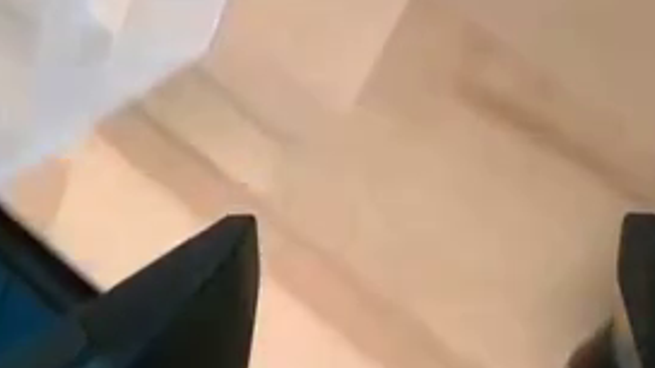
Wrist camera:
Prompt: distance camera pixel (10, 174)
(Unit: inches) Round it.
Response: about 13 inches

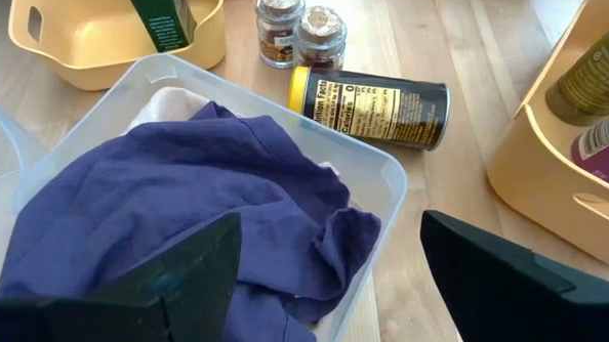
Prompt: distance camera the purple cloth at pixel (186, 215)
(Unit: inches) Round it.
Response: about 6 inches

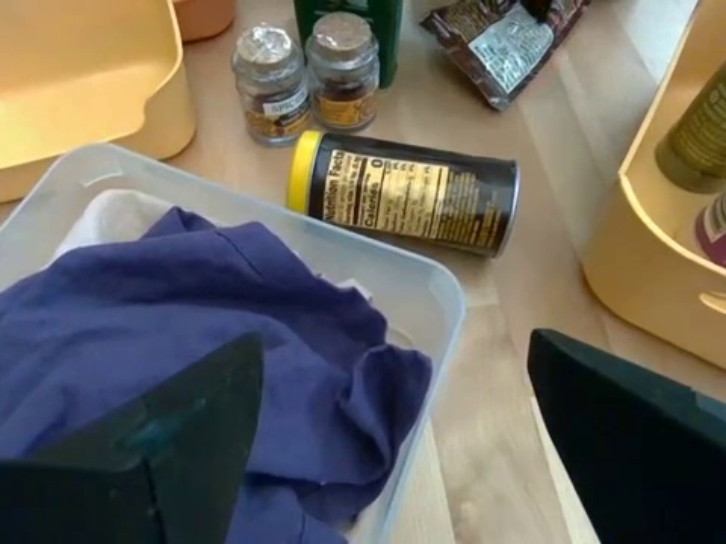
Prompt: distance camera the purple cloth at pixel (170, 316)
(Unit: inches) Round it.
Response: about 7 inches

